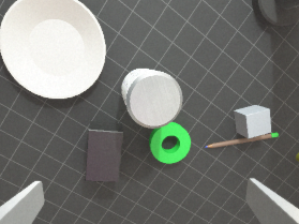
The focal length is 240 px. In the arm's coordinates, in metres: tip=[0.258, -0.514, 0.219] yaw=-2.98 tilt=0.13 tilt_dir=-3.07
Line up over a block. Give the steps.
Block: at (104, 151)
Spot straight below the gripper: (120, 100)
Gap right in the picture ≈ -0.028 m
Gap up in the picture ≈ -0.066 m
Picture right, in the arm's axes = (cos(yaw), sin(yaw)) = (cos(-2.98), sin(-2.98)) = (-0.987, -0.161)
Picture up, in the arm's axes = (-sin(yaw), cos(yaw)) = (0.161, -0.987)
Move = gap right × picture right + gap up × picture up = -0.028 × (-0.987, -0.161) + (-0.066) × (0.161, -0.987) = (0.017, 0.070) m
Goal = tip + move = (0.258, -0.514) + (0.017, 0.070) = (0.275, -0.444) m
Length of the move = √(0.017² + 0.070²) = 0.072 m
Lined up to begin with (within 0.02 m)? 0.072 ≥ 0.02, so no
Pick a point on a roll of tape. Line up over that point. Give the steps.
Roll of tape: at (176, 150)
Spot straight below the gripper: (120, 100)
Gap right in the picture ≈ 0.090 m
Gap up in the picture ≈ -0.086 m
Picture right, in the arm's axes = (cos(yaw), sin(yaw)) = (cos(-2.98), sin(-2.98)) = (-0.987, -0.161)
Picture up, in the arm's axes = (-sin(yaw), cos(yaw)) = (0.161, -0.987)
Move = gap right × picture right + gap up × picture up = 0.090 × (-0.987, -0.161) + (-0.086) × (0.161, -0.987) = (-0.103, 0.070) m
Goal = tip + move = (0.258, -0.514) + (-0.103, 0.070) = (0.155, -0.444) m
Length of the move = √((-0.103)² + 0.070²) = 0.125 m
Lined up to begin with (within 0.02 m)? 0.125 ≥ 0.02, so no
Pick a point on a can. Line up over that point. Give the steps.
Can: at (151, 98)
Spot straight below the gripper: (120, 100)
Gap right in the picture ≈ 0.031 m
Gap up in the picture ≈ 0.021 m
Picture right, in the arm's axes = (cos(yaw), sin(yaw)) = (cos(-2.98), sin(-2.98)) = (-0.987, -0.161)
Picture up, in the arm's axes = (-sin(yaw), cos(yaw)) = (0.161, -0.987)
Move = gap right × picture right + gap up × picture up = 0.031 × (-0.987, -0.161) + 0.021 × (0.161, -0.987) = (-0.027, -0.026) m
Goal = tip + move = (0.258, -0.514) + (-0.027, -0.026) = (0.231, -0.540) m
Length of the move = √((-0.027)² + (-0.026)²) = 0.037 m
Lined up to begin with (within 0.02 m)? 0.037 ≥ 0.02, so no
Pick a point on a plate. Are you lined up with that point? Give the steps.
Plate: at (51, 44)
Spot straight below the gripper: (120, 100)
Gap right in the picture ≈ -0.096 m
Gap up in the picture ≈ 0.087 m
Picture right, in the arm's axes = (cos(yaw), sin(yaw)) = (cos(-2.98), sin(-2.98)) = (-0.987, -0.161)
Picture up, in the arm's axes = (-sin(yaw), cos(yaw)) = (0.161, -0.987)
Move = gap right × picture right + gap up × picture up = -0.096 × (-0.987, -0.161) + 0.087 × (0.161, -0.987) = (0.109, -0.070) m
Goal = tip + move = (0.258, -0.514) + (0.109, -0.070) = (0.367, -0.584) m
Length of the move = √(0.109² + (-0.070)²) = 0.130 m
Lined up (within 0.02 m)? 0.130 ≥ 0.02, so no
